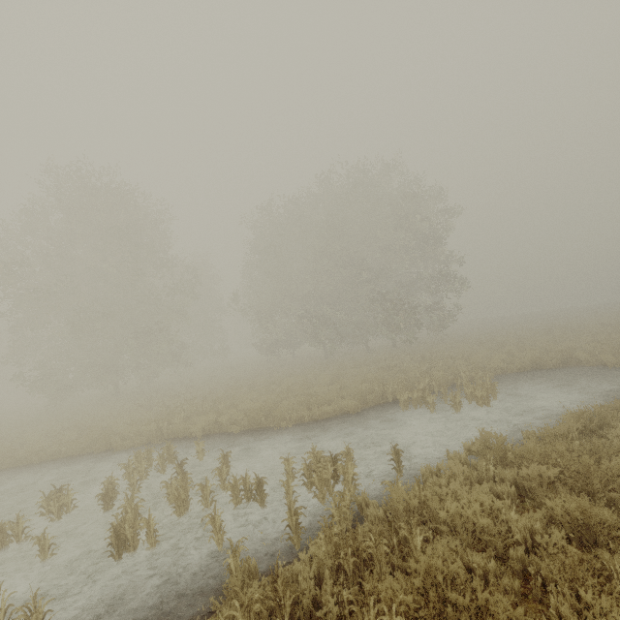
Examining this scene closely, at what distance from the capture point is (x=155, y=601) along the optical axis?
480 centimetres

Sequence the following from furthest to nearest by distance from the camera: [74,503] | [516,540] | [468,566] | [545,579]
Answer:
[74,503] > [516,540] > [468,566] > [545,579]

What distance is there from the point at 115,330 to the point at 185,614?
25.1 m

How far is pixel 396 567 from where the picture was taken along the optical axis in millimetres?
4441

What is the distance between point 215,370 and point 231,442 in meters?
23.6

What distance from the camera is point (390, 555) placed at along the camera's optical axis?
4.13m

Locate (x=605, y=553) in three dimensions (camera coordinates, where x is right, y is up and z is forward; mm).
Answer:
(3632, -2990, 3805)

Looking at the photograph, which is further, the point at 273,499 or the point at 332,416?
the point at 332,416

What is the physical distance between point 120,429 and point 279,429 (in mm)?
7616

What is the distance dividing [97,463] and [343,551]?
37.7ft

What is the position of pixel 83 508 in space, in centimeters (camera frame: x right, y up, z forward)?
(-621, -544, 851)

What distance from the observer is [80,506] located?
28.3ft

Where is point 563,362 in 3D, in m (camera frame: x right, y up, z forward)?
(12.33, -2.57, 15.09)

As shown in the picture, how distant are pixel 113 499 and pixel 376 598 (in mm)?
7901

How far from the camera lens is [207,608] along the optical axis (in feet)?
14.6

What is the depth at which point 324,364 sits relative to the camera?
2527 cm

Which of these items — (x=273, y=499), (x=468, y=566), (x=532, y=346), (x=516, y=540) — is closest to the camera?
(x=468, y=566)

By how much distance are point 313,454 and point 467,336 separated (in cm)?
2799

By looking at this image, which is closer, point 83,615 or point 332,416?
point 83,615

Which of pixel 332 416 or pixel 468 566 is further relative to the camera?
pixel 332 416

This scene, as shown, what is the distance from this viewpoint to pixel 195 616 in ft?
14.2
